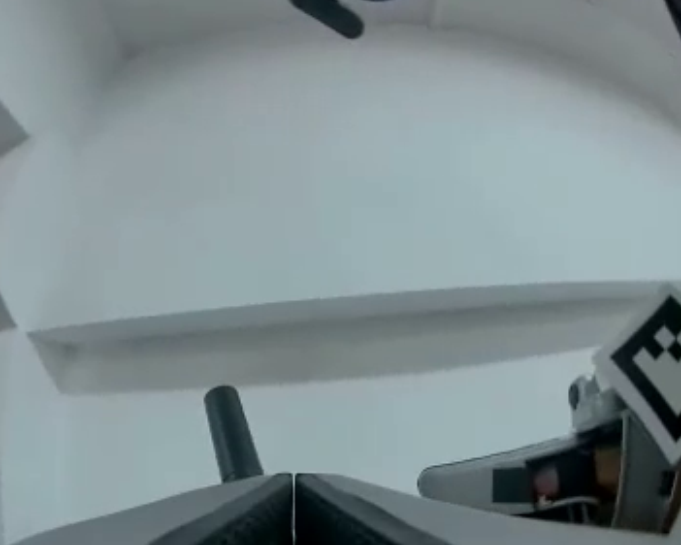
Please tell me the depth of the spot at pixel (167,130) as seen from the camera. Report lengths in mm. 845 mm.
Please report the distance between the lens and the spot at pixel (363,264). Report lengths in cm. 64.5 cm.
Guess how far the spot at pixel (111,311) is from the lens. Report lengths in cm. 55.1 cm.
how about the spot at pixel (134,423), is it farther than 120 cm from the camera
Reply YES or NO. NO.
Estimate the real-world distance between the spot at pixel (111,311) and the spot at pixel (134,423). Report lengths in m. 0.303 m.
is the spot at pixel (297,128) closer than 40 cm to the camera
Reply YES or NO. NO.
